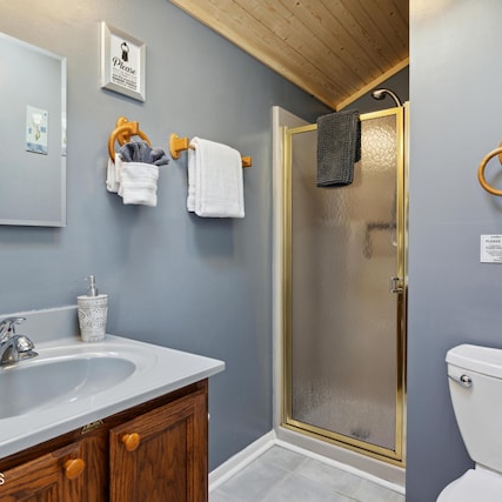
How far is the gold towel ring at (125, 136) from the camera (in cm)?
134.6
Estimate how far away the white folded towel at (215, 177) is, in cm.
167.7
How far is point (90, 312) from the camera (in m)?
1.189
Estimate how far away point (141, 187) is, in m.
1.296
